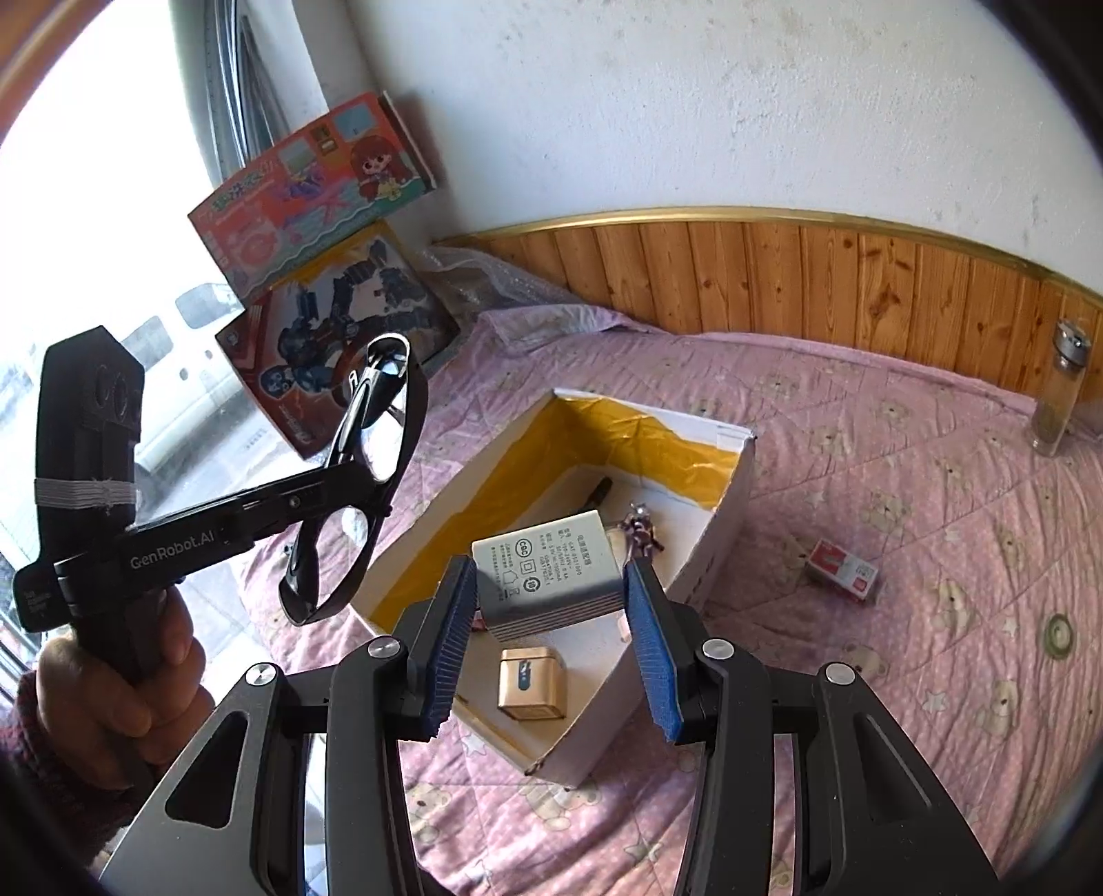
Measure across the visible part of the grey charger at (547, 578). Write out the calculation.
Real size ≈ 3.2 cm
Opposite edges: (534, 526), (561, 628)
Size in pixels = √((561 - 534)² + (628 - 526)²) = 106 px
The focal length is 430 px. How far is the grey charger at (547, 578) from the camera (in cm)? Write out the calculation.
Depth = focal length · real size / size in pixels = 430 · 3.2 / 106 = 13.0 cm
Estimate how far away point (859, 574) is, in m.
0.29
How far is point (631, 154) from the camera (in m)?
0.55
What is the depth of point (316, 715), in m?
0.06
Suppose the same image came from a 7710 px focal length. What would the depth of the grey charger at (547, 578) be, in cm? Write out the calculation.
Depth = focal length · real size / size in pixels = 7710 · 3.2 / 106 = 232.8 cm
